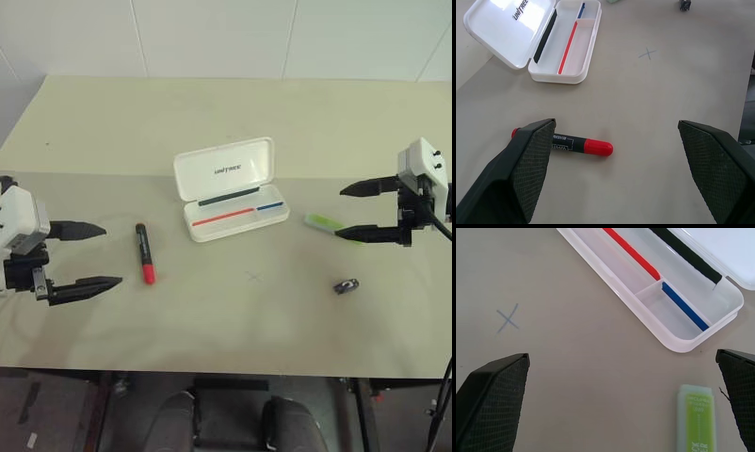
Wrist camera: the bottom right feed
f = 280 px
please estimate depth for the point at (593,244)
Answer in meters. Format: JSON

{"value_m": 0.287}

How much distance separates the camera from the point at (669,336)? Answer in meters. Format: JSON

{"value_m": 0.222}

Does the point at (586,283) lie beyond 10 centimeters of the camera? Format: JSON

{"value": true}

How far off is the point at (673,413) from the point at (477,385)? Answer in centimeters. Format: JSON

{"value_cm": 16.7}

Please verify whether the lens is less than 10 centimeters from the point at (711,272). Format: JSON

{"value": false}

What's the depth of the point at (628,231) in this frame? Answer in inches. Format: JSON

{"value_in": 12.0}

